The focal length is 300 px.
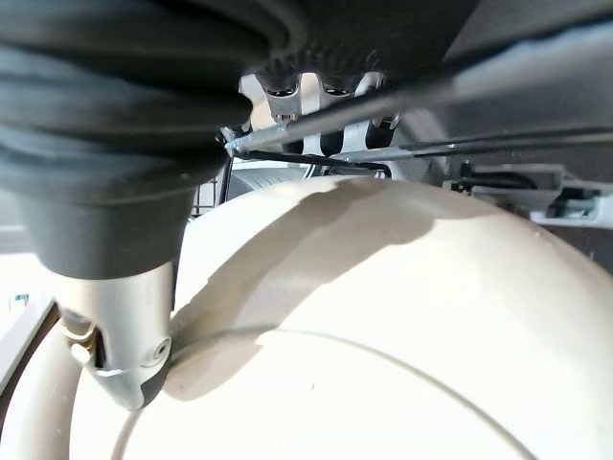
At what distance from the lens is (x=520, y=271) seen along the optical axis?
0.253 ft

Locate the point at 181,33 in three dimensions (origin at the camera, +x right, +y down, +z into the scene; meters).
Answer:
(-0.016, -0.030, 0.044)

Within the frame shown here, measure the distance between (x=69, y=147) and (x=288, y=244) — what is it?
0.062 m

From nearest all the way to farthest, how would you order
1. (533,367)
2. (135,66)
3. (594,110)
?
(135,66), (533,367), (594,110)

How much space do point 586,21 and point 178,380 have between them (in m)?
0.154

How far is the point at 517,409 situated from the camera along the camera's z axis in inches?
2.52

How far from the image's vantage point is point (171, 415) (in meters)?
0.103

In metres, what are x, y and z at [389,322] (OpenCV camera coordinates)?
(0.025, 0.020, 0.078)

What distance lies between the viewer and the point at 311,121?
0.123 meters

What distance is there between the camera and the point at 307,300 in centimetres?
8.9

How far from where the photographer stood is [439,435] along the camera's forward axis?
0.230 ft

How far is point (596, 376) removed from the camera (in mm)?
62

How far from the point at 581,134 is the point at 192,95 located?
134 millimetres

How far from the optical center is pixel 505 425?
0.210 feet

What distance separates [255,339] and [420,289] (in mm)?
48

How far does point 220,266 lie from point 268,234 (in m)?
0.019

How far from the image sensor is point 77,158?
5.0 cm

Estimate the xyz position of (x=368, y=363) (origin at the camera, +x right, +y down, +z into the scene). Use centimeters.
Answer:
(1.9, 3.0, 7.7)

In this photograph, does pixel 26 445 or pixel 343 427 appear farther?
pixel 26 445

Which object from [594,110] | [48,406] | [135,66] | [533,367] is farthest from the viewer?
[48,406]

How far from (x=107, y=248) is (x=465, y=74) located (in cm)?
11.0

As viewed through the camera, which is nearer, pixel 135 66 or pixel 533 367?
pixel 135 66
